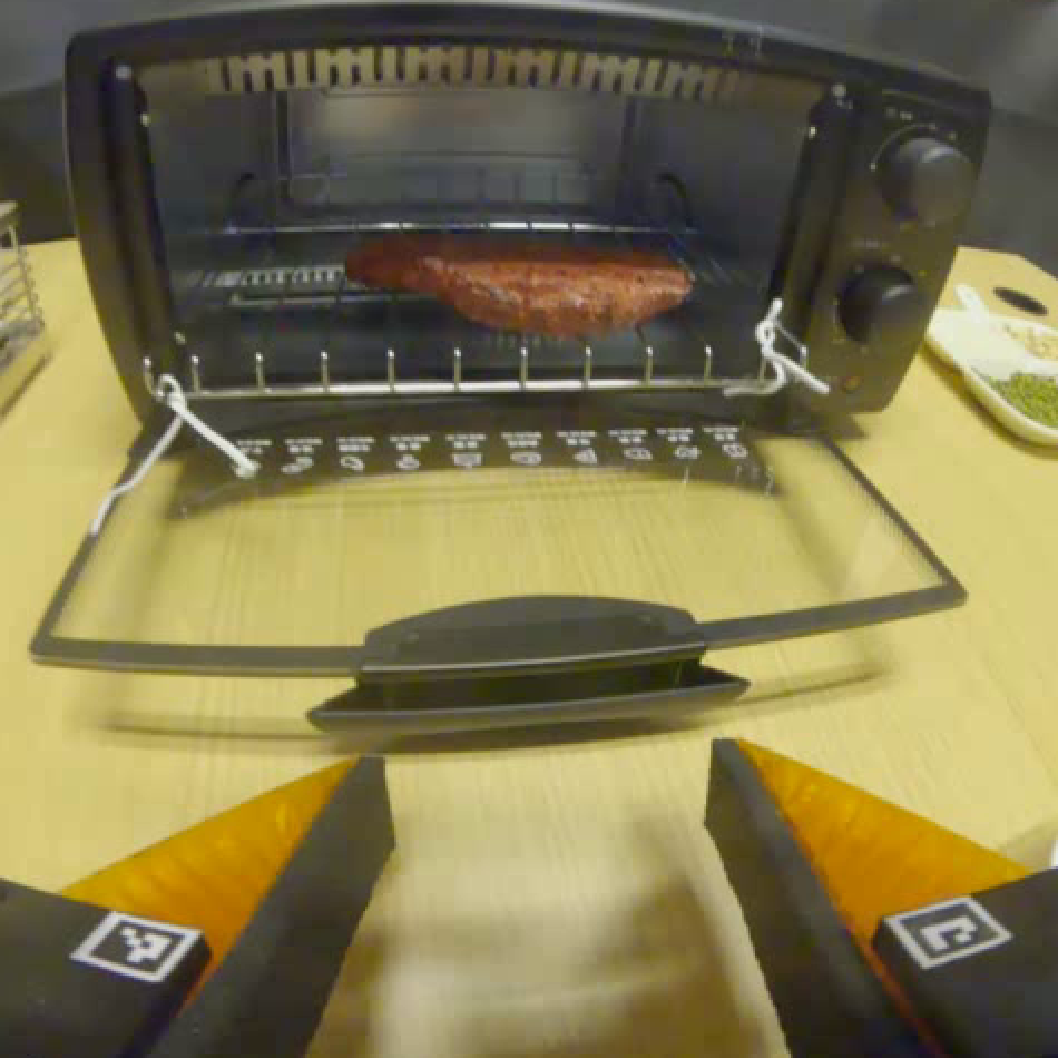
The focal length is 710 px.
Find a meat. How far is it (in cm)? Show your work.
Pixel: (551, 288)
Edges: (345, 271), (682, 299)
Size in pixels = √((682 - 345)² + (299 - 271)²) = 338 px
Actual size ≈ 13.8 cm
Depth = focal length × actual size / size in pixels = 710 × 13.8 / 338 = 29.0 cm
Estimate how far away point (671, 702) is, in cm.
18.3
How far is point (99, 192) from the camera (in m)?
0.22
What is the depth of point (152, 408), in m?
0.28
